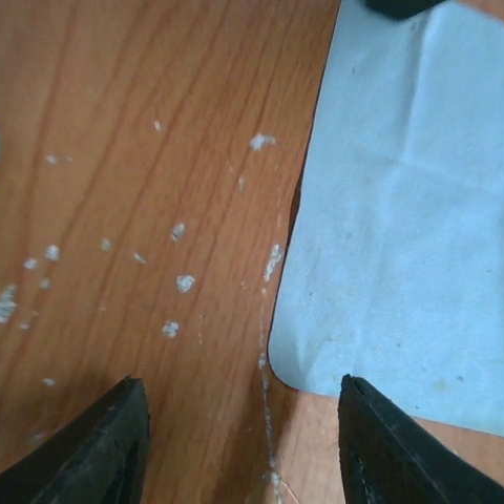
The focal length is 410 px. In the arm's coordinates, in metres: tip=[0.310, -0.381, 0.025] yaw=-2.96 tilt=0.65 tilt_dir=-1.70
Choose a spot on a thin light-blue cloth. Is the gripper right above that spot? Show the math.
Thin light-blue cloth: pixel (427, 286)
Going straight down, the gripper lands at: (233, 396)
Gap right in the image ≈ 0.059 m
Gap up in the image ≈ 0.030 m
Image right, in the arm's axes = (cos(yaw), sin(yaw)) = (cos(-2.96), sin(-2.96)) = (-0.984, -0.181)
Image up, in the arm's axes = (-sin(yaw), cos(yaw)) = (0.181, -0.984)
Move = gap right × image right + gap up × image up = 0.059 × (-0.984, -0.181) + 0.030 × (0.181, -0.984) = (-0.053, -0.040) m
New position = tip + move = (0.310, -0.381) + (-0.053, -0.040) = (0.257, -0.421) m
Length of the move = √((-0.053)² + (-0.040)²) = 0.066 m
Lined up (within 0.02 m)? 0.066 ≥ 0.02, so no
